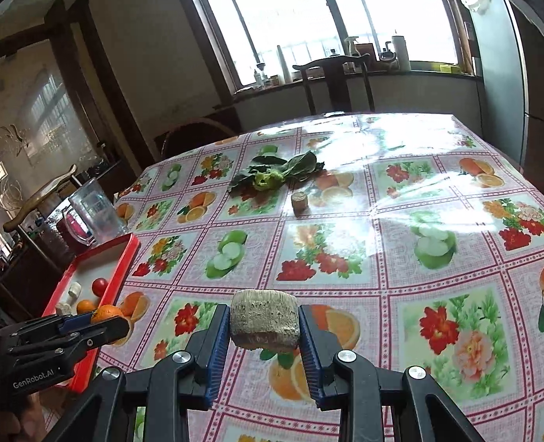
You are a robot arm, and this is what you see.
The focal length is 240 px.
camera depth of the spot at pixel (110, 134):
55.0 in
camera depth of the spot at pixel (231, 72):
61.1 in
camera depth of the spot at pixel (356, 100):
50.2 in
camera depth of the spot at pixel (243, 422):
5.3 in
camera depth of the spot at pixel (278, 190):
15.6 in
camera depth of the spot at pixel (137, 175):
68.2 in
